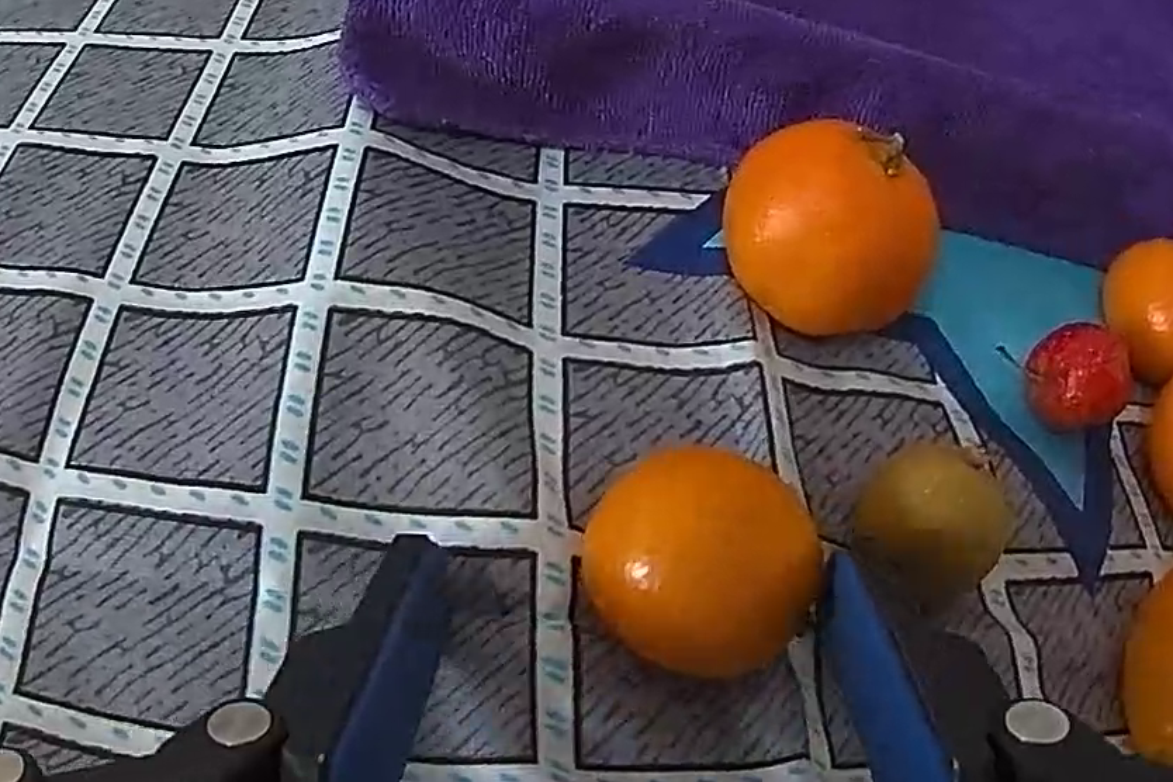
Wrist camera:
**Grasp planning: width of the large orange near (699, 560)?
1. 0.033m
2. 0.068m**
1

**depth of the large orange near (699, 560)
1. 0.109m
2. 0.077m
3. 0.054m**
1

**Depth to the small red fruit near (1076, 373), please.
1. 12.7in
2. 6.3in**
2

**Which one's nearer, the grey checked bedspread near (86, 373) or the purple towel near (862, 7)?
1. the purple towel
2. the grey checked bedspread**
2

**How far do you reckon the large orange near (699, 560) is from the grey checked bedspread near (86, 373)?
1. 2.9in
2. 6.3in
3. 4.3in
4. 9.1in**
3

